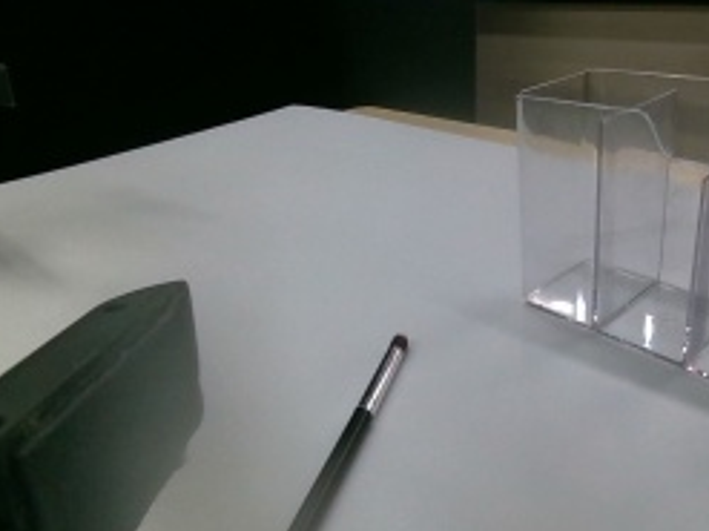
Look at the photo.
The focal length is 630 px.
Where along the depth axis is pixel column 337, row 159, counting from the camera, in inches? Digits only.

21.1

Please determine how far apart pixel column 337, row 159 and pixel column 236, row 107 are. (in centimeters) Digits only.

114.3

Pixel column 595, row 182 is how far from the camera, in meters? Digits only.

0.229

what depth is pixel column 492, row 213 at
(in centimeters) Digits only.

39.1

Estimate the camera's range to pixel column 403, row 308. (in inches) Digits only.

11.9

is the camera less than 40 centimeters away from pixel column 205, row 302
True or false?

true

